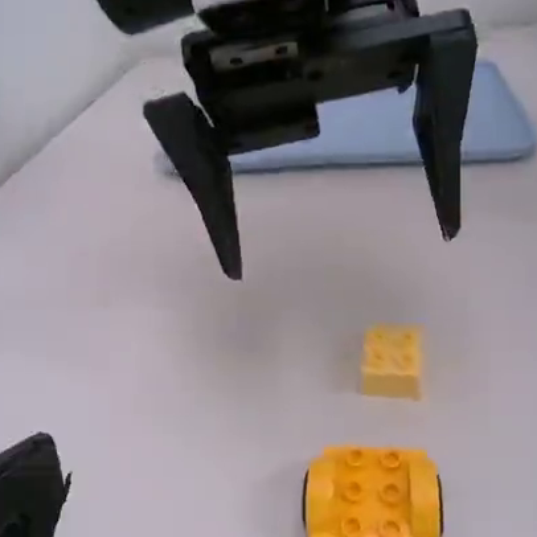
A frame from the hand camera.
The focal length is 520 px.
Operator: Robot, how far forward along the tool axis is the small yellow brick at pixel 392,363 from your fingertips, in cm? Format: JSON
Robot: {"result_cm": 16.4}
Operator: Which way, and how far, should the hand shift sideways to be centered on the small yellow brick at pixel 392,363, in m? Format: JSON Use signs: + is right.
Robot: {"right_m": 0.044}
